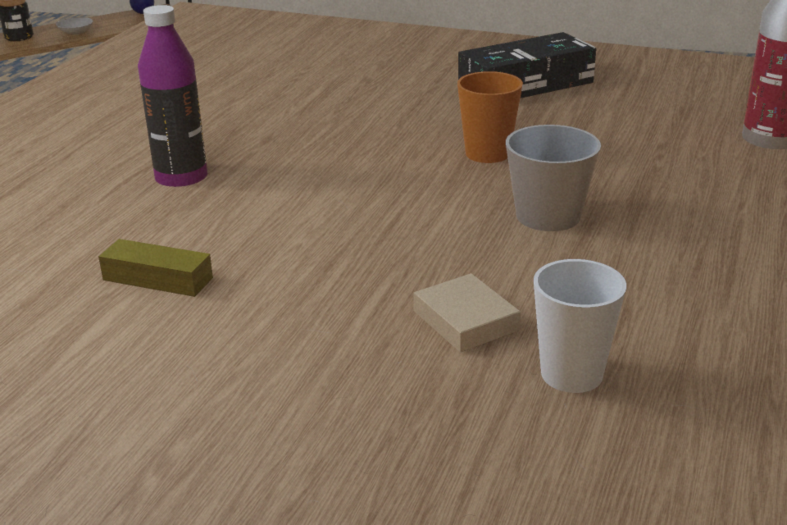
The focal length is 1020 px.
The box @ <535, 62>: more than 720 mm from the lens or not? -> Yes.
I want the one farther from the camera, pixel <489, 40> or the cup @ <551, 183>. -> Pixel <489, 40>.
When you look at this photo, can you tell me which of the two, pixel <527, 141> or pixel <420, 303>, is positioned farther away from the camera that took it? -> Pixel <527, 141>.
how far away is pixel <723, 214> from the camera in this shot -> 1028 mm.
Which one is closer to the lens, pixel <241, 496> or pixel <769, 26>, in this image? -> Pixel <241, 496>.
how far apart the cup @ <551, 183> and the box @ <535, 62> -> 374 mm.
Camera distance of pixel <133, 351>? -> 842 mm.
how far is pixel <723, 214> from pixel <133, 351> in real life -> 590 mm.
